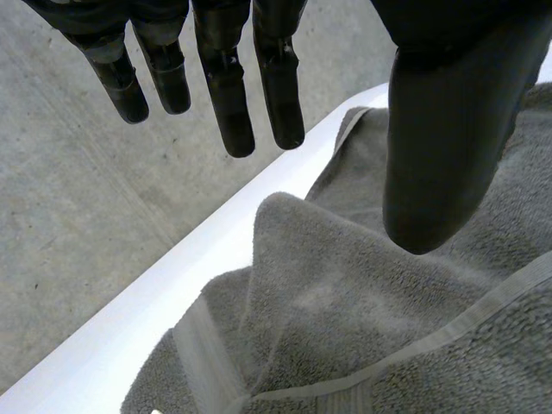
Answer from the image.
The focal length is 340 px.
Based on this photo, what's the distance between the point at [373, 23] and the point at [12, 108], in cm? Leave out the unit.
99
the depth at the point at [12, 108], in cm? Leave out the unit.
54
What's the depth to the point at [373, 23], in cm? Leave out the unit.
106
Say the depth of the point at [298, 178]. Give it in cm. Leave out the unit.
61
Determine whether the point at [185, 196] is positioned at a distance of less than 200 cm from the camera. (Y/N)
Y
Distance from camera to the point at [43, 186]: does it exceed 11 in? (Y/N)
Y
